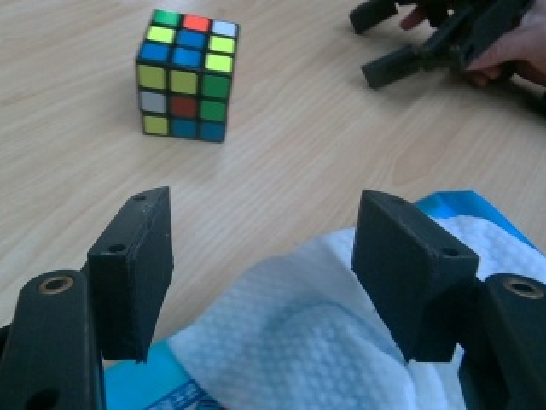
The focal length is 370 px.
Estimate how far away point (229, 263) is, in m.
0.208
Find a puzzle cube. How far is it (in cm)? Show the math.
Pixel: (186, 55)
Endpoints: (137, 69), (230, 81)
Apparent span = sqrt((230 - 137)^2 + (81 - 69)^2) = 94 px
True span: about 5.3 cm
Distance from the camera = focal length * true span / apparent span = 370 * 5.3 / 94 = 20.9 cm
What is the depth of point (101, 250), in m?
0.074
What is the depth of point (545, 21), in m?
0.275
